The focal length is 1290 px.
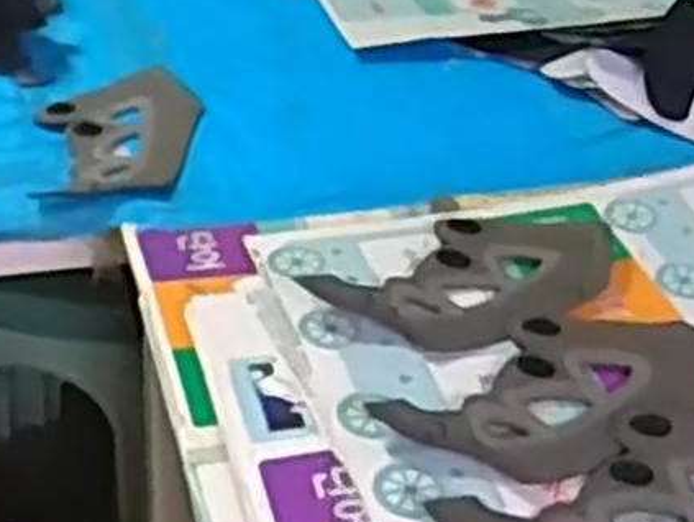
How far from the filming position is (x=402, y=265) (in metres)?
0.896

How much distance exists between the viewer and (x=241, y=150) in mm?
1041

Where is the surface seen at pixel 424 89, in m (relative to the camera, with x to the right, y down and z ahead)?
(0.070, -0.155, 1.156)

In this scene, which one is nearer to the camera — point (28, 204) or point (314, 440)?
point (314, 440)

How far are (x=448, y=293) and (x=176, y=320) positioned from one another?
0.597 ft

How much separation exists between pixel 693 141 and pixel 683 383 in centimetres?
34.5

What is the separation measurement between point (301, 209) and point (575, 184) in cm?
22.1

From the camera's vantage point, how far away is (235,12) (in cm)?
126.6

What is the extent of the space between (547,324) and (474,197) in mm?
183

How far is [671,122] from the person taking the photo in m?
1.122

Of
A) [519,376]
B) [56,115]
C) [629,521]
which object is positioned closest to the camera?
[629,521]

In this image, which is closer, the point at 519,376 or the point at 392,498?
the point at 392,498

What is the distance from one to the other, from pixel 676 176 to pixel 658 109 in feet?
0.443

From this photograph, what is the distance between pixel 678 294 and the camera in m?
0.895

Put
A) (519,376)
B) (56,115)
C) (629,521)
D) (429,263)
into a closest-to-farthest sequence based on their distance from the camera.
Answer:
1. (629,521)
2. (519,376)
3. (429,263)
4. (56,115)

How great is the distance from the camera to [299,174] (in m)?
1.016

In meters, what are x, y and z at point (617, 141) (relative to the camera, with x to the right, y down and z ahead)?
(0.233, -0.102, 1.095)

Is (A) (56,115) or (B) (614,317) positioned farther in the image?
(A) (56,115)

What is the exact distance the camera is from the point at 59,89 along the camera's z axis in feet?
3.655

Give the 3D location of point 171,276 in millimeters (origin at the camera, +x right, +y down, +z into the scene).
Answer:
(-121, 10, 891)

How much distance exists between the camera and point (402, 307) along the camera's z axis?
0.849 meters

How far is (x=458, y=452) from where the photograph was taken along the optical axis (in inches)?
29.03

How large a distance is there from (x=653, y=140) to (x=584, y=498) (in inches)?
18.37
